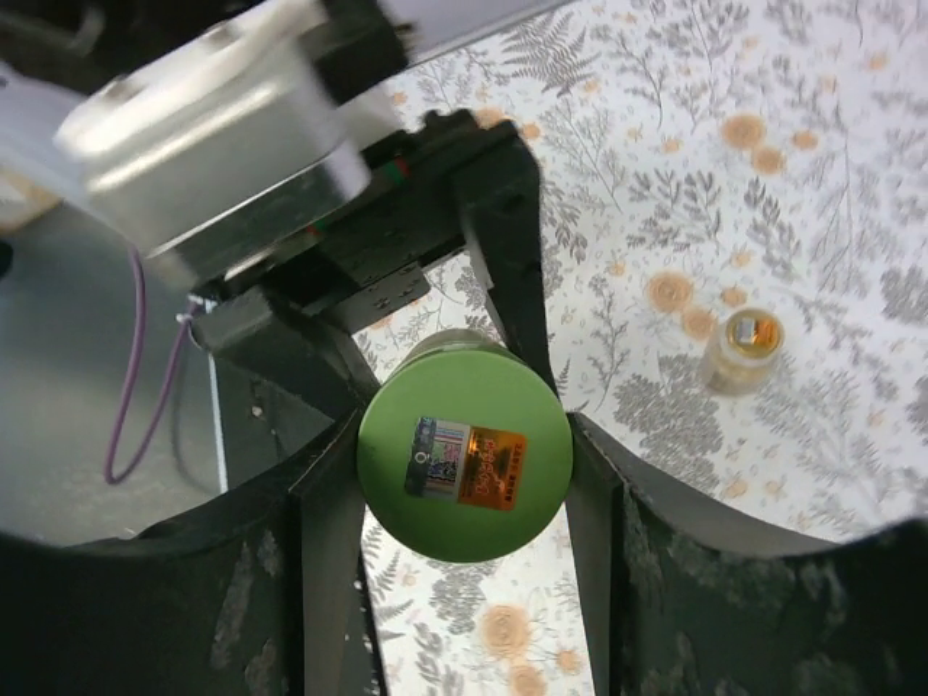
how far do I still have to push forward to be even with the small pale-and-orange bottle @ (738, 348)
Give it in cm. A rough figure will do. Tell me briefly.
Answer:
18 cm along the approach axis.
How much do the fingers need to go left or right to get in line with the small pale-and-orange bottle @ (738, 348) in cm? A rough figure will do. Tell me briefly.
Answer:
About 19 cm right.
